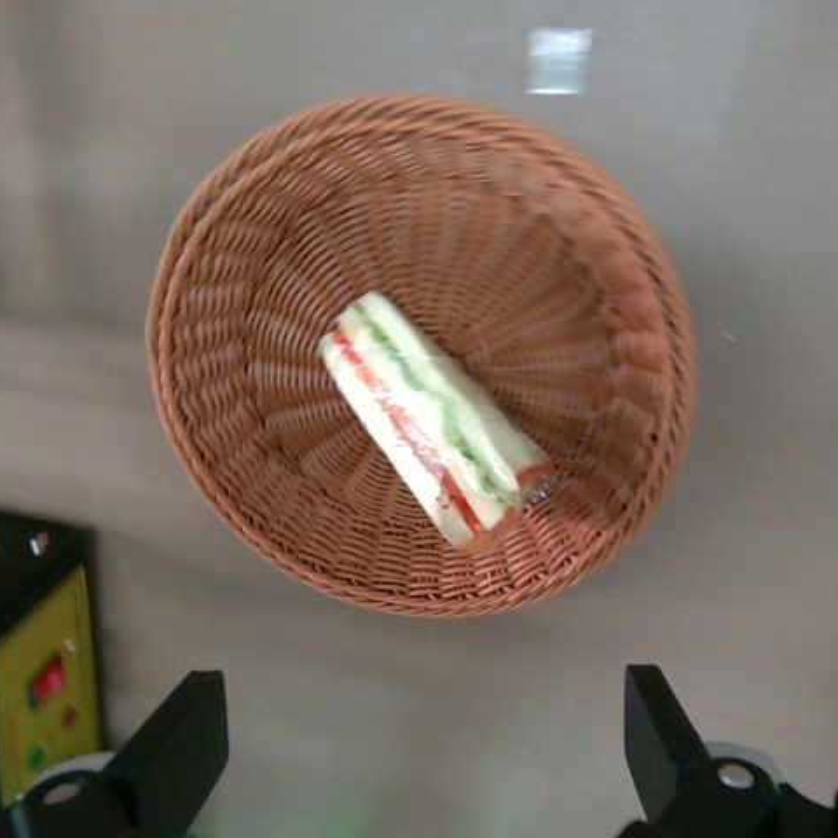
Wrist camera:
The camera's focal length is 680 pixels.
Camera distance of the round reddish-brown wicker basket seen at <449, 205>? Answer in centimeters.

about 36.7 centimeters

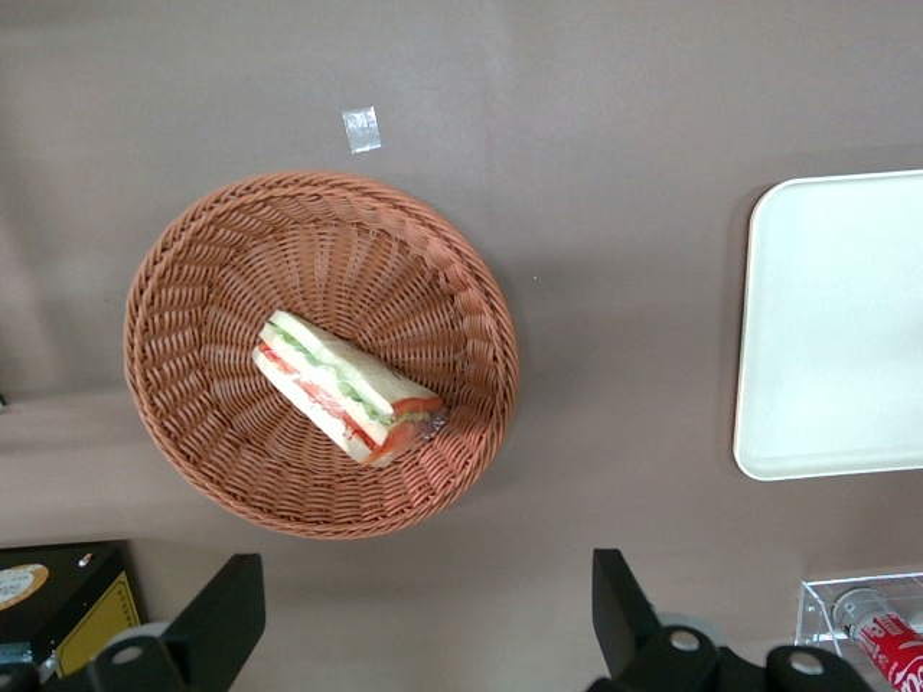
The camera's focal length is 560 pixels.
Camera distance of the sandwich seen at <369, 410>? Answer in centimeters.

about 37.0 centimeters

